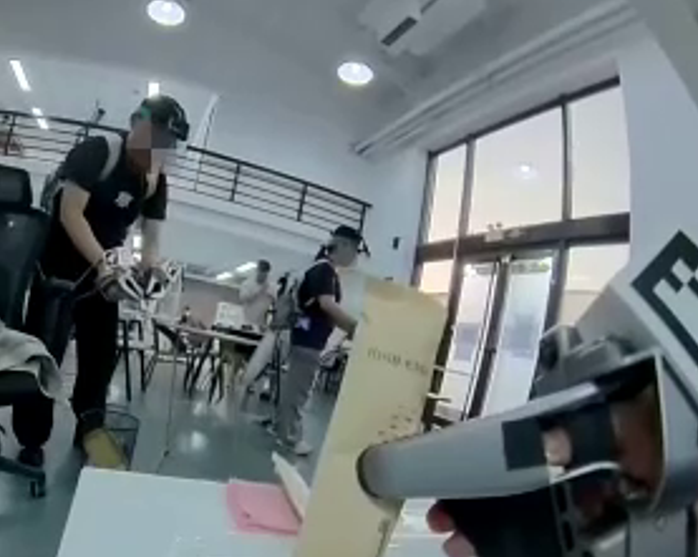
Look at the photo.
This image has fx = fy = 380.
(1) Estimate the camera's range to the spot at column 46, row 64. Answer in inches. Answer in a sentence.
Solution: The spot at column 46, row 64 appears at a camera distance of 181.9 in.
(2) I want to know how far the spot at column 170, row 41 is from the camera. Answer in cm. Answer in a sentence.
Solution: The depth of the spot at column 170, row 41 is 516.4 cm.
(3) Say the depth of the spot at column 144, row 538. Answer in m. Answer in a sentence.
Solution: Along the camera's viewing axis, the spot at column 144, row 538 is 0.245 m out.
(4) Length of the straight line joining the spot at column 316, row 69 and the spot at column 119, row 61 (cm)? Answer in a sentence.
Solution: The spot at column 316, row 69 and the spot at column 119, row 61 sit about 300.8 cm from each other.
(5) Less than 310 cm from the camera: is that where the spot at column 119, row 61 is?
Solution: nope
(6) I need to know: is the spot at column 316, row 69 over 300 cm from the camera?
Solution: yep
